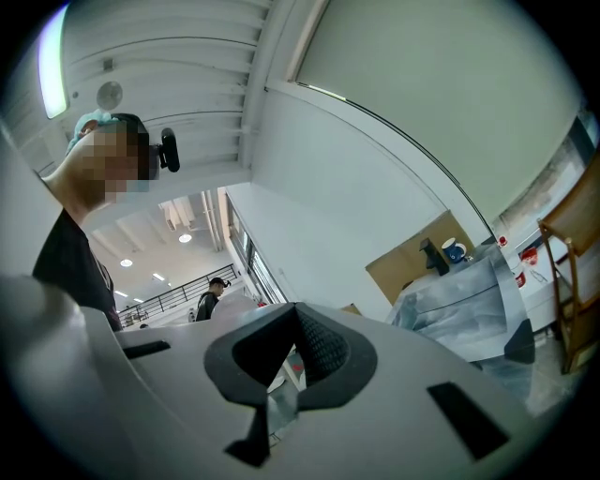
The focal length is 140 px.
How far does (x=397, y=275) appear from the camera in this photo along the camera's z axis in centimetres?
72.3

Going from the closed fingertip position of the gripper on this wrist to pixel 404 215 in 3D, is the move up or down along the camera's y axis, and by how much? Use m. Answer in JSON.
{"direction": "up", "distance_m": 0.167}

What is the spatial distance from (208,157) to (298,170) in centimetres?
131.2

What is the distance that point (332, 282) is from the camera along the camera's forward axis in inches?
49.97

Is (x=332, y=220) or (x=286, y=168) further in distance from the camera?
(x=286, y=168)

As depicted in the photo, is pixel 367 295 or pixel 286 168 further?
pixel 286 168

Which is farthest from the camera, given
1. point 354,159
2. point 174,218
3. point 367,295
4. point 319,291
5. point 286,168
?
point 174,218

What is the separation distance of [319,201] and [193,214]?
6.358 m

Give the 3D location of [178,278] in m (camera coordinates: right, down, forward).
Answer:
(-5.777, 2.017, 5.493)

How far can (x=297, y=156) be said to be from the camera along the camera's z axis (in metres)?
1.088

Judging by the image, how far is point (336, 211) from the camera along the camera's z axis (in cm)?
98.1

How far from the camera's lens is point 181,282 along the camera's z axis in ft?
18.128

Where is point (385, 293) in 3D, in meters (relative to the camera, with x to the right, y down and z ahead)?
(0.585, 0.380, 0.822)

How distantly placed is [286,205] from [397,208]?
104.3cm

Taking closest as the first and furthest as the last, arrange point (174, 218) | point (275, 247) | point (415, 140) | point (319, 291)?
point (415, 140) → point (319, 291) → point (275, 247) → point (174, 218)

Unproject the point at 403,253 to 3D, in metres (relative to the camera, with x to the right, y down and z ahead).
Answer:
(0.570, 0.089, 0.661)

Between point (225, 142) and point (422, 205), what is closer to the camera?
point (422, 205)

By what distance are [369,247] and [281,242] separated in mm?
1159

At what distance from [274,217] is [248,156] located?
0.886 meters

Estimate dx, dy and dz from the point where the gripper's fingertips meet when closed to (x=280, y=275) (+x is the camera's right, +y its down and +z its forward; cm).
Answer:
(-27.2, 55.3, 209.7)

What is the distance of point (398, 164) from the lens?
563mm

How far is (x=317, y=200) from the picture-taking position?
3.565ft

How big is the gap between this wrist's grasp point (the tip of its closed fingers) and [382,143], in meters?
0.808

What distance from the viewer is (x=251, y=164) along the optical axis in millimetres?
1768

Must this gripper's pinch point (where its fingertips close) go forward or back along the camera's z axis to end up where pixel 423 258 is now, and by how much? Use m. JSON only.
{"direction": "forward", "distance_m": 0.466}

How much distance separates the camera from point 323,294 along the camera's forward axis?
1.440 meters

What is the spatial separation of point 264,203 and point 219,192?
3770 mm
